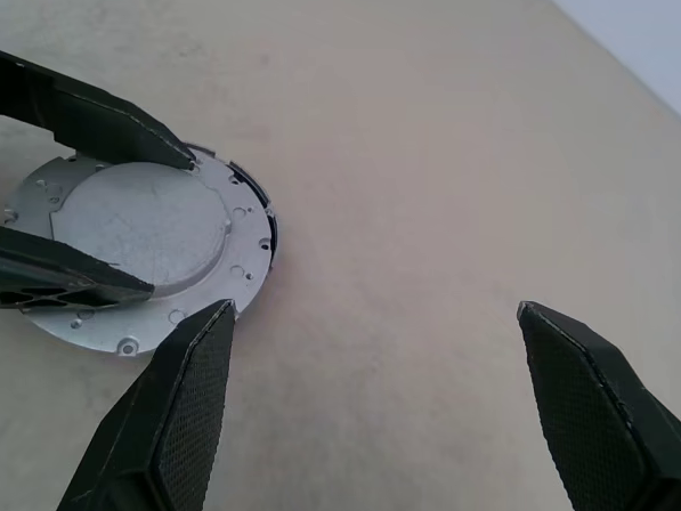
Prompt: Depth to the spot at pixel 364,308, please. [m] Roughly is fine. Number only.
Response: 0.21

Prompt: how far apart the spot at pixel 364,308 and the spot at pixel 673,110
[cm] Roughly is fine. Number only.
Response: 42

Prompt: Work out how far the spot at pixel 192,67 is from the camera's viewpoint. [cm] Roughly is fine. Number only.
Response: 27

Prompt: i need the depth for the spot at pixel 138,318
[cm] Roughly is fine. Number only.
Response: 14

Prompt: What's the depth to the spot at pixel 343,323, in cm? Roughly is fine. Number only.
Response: 20

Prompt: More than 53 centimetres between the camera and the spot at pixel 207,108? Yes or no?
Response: no

